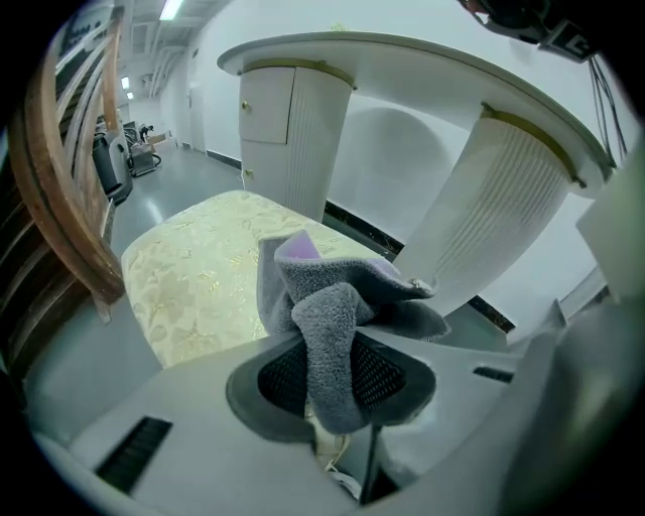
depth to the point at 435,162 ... 52.9 centimetres.
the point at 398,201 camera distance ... 72.4 centimetres.
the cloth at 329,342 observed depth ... 7.8 centimetres.
